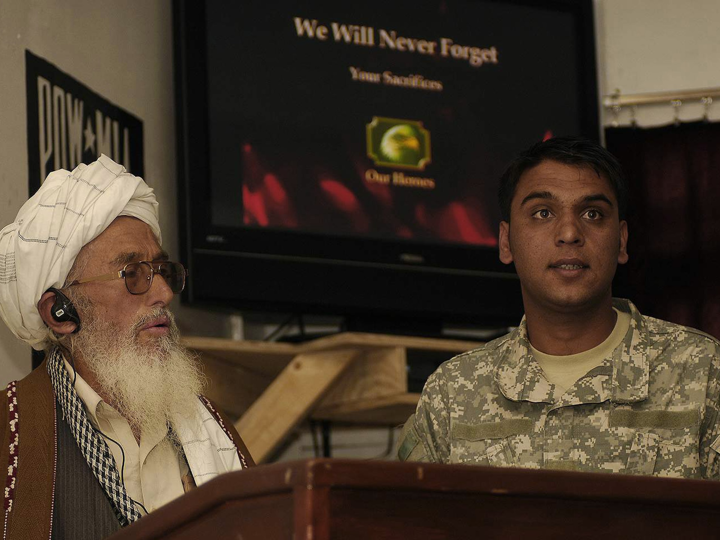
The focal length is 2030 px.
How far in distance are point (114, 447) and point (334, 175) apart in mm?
3293

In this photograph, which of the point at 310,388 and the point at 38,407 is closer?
the point at 38,407

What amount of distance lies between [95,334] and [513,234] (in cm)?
92

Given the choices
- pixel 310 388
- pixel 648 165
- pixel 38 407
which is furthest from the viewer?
pixel 648 165

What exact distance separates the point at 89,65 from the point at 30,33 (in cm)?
69

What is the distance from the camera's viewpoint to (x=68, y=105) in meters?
6.02

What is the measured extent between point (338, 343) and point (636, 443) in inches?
110

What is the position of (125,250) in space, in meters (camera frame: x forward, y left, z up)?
(4.42, 0.51, 0.04)

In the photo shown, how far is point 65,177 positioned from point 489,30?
12.3 feet

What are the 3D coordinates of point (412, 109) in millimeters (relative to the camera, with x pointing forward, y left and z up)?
(7606, -198, 601)

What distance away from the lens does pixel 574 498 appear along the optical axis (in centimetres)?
210

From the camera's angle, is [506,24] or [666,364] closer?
[666,364]

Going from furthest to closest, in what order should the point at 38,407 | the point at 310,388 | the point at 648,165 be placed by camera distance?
1. the point at 648,165
2. the point at 310,388
3. the point at 38,407

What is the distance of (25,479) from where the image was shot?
3681 millimetres

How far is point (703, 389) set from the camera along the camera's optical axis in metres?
3.89

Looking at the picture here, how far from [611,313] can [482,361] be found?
0.37 meters

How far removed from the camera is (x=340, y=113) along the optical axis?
7.38 metres

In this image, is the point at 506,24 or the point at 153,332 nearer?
the point at 153,332

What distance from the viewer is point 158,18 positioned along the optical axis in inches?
296

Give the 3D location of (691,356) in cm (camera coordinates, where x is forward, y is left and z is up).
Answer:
(401, -65, -17)

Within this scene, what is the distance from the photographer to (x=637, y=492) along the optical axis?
2138 millimetres

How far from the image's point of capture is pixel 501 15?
8050mm

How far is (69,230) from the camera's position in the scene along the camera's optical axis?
4.32 m
